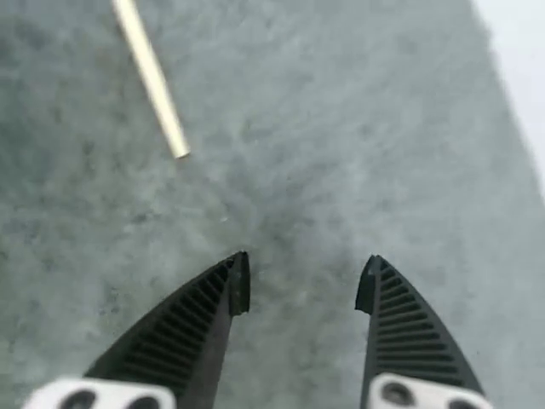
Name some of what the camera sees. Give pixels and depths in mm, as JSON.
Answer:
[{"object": "loose chopstick", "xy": [152, 84], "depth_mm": 132}]

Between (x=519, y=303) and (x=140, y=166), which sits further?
(x=519, y=303)

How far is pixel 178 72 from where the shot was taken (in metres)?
0.14

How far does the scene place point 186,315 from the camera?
0.330 ft

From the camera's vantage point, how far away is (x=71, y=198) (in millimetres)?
115

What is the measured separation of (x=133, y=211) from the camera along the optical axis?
0.12 metres

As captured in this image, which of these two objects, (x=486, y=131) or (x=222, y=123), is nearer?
(x=222, y=123)

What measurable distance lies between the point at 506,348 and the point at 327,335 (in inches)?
6.98

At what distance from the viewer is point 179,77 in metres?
0.14

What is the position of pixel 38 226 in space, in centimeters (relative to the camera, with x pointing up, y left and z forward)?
(-0.7, 6.5, 11.0)

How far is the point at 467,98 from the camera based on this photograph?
0.829 feet

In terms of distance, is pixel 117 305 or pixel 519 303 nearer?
pixel 117 305

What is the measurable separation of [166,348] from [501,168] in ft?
0.89

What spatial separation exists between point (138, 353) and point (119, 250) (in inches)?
1.71

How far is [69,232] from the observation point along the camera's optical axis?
114 mm

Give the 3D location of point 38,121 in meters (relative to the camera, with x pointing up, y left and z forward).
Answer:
(0.023, 0.067, 0.113)

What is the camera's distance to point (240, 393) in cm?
14.2

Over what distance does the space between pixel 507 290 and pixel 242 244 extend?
0.734 ft
